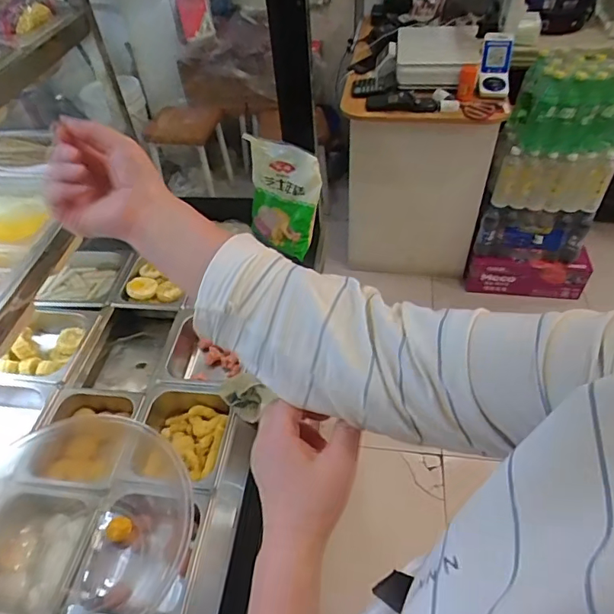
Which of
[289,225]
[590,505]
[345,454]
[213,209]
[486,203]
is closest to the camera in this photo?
[590,505]

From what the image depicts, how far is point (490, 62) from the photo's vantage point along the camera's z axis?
1.43 metres

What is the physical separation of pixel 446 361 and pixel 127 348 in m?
0.81

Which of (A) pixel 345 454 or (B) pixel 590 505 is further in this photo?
(A) pixel 345 454

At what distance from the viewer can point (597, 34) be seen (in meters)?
1.62

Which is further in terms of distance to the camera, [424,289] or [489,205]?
[424,289]

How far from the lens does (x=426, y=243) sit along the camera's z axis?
184.4 cm

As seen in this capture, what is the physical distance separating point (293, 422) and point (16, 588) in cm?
54.2

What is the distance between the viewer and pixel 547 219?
5.439 feet

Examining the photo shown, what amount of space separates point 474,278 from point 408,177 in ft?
1.62

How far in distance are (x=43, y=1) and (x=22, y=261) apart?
16.37 inches

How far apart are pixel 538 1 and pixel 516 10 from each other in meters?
0.28

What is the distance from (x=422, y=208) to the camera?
1.75 metres

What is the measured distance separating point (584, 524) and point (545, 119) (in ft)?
4.76

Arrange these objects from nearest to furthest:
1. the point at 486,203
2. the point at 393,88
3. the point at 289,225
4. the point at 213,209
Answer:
the point at 289,225
the point at 213,209
the point at 393,88
the point at 486,203

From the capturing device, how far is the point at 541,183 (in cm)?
156.3

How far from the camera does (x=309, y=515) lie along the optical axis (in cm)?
32.5

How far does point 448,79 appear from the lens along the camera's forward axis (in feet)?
4.72

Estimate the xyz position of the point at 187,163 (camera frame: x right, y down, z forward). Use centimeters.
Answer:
(-57.6, -69.4, 234.8)

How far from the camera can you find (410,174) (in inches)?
64.54

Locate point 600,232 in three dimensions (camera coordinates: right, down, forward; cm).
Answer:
(129.9, -32.9, 216.8)

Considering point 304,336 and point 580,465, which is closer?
point 580,465

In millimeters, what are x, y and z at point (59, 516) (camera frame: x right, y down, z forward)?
(-359, 304, 706)
